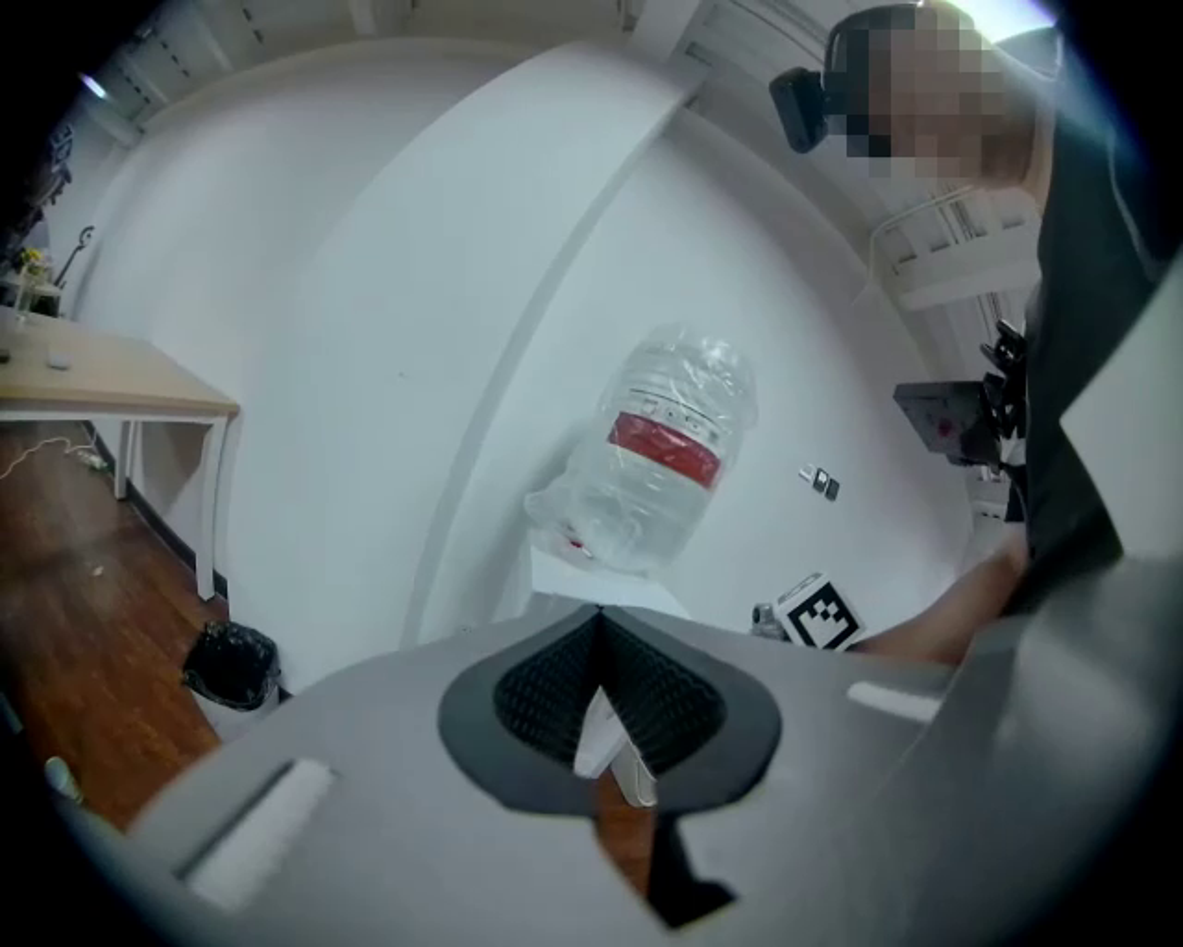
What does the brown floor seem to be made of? Wood or wood-look planks
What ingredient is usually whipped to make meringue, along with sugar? Egg whites
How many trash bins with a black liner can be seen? One
The bottle @ column 655, row 470 less wide than 17 centimetres? Return a boolean. false
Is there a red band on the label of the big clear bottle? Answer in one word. Yes
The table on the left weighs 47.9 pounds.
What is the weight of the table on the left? 47.9 pounds
Range to the bottle @ column 655, row 470? Reply in plain English. The distance from the camera to the bottle @ column 655, row 470 is 44.1 centimetres.
